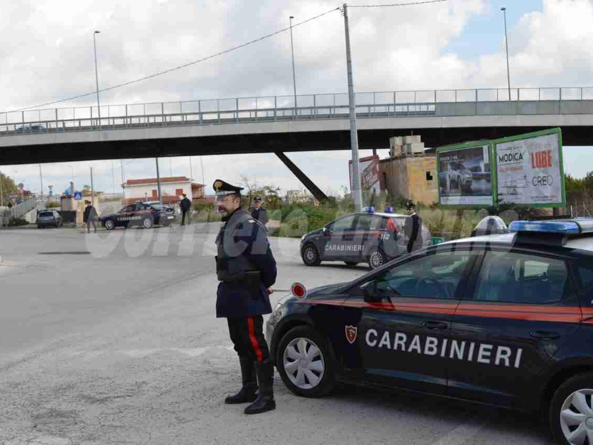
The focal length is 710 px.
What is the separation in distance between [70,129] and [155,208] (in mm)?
9571

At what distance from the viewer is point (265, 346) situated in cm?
576

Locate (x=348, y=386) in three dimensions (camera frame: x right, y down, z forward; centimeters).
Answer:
(47, 146, 636)

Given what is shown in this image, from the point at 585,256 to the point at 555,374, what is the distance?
2.63 feet

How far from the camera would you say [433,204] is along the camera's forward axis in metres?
38.7

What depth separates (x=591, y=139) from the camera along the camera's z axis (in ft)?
164

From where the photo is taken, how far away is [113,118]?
153 ft

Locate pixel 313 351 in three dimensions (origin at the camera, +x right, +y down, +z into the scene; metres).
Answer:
(0.14, 1.08, 5.96)

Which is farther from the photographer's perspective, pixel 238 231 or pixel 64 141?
pixel 64 141

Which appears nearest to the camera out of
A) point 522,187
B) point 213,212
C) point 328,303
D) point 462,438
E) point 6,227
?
point 462,438

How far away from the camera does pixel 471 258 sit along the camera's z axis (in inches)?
208

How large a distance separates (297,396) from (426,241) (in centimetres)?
1052

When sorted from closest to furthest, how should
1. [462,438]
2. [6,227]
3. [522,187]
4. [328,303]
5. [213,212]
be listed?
[462,438] < [328,303] < [522,187] < [213,212] < [6,227]

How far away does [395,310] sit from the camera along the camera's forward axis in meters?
5.50

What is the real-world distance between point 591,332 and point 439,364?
45.2 inches

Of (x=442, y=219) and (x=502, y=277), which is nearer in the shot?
(x=502, y=277)

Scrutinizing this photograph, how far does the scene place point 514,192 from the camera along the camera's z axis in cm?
2758

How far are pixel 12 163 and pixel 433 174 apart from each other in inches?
1265

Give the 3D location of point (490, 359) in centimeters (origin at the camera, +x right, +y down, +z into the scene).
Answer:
(134, 94, 490)

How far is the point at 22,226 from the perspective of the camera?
58.4m

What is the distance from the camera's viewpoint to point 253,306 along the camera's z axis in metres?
5.70

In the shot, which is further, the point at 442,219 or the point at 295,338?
the point at 442,219

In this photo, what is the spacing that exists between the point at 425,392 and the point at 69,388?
3.40 meters
